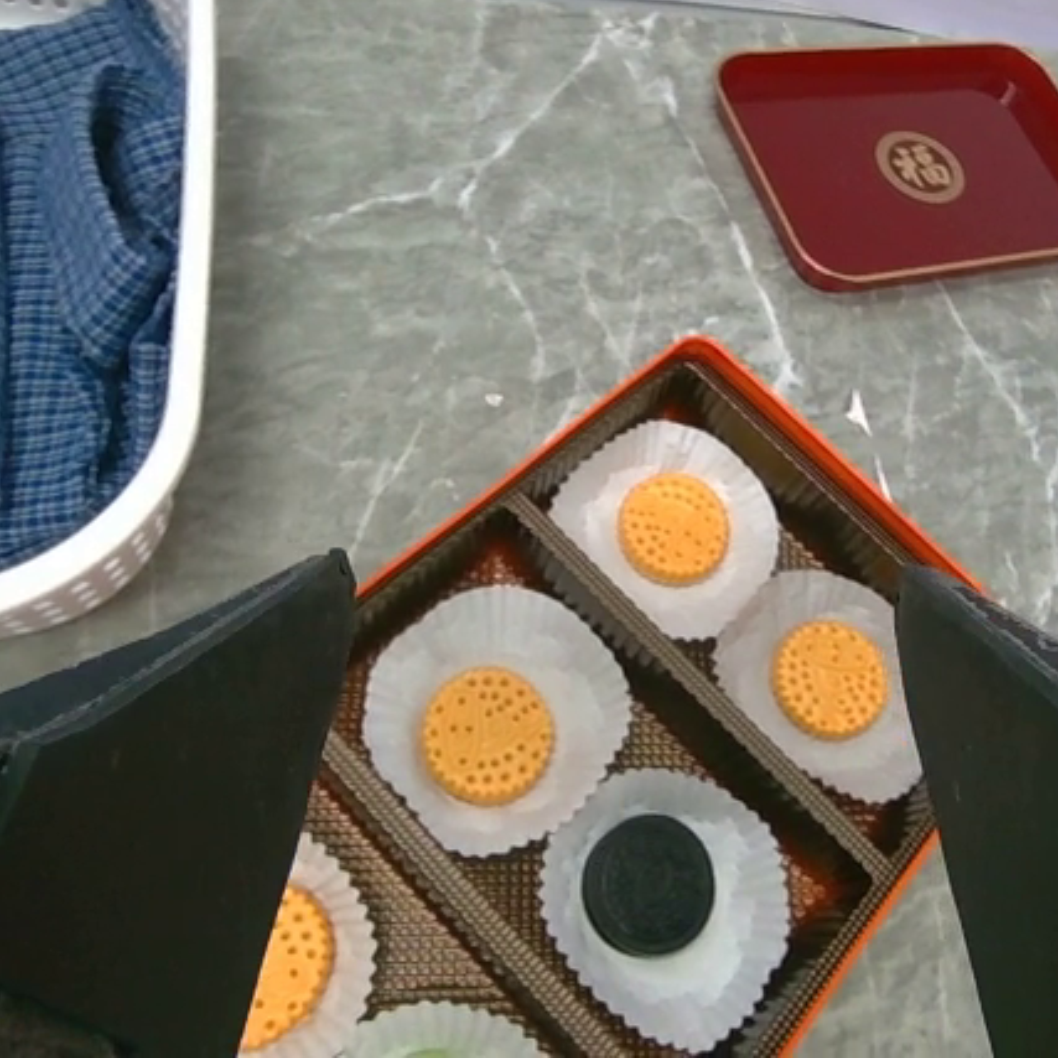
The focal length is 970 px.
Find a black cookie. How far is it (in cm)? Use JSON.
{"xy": [650, 870], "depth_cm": 34.0}
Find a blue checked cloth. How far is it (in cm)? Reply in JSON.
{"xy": [28, 147], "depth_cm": 40.1}
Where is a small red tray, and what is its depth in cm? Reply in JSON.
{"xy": [903, 164], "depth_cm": 56.8}
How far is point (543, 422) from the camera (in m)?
0.433
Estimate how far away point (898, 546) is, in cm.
39.3
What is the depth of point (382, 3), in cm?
53.1
